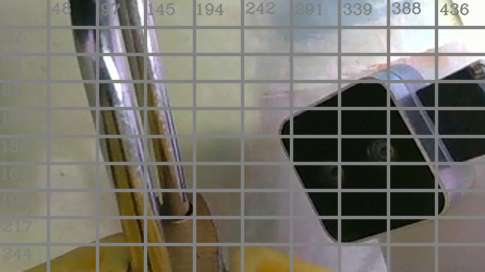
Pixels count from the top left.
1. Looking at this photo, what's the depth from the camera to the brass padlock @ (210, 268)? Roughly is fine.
8 cm
